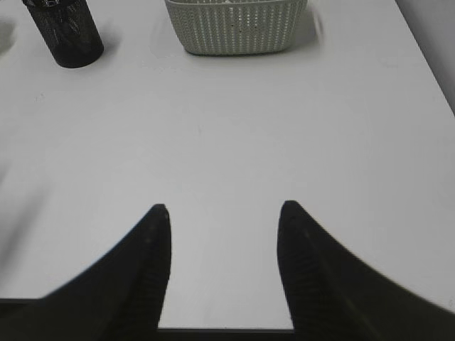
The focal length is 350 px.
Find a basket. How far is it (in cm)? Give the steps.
Location: (212, 28)
Endpoints: (173, 27), (295, 27)
Size in the image = 295 - 173 = 122 px
Actual size ~ 16.6 cm
Depth = focal length * actual size / size in the image = 350 * 16.6 / 122 = 47.6 cm
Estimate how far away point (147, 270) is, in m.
0.09
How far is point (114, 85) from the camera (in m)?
0.48
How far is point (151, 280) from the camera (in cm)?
9.4
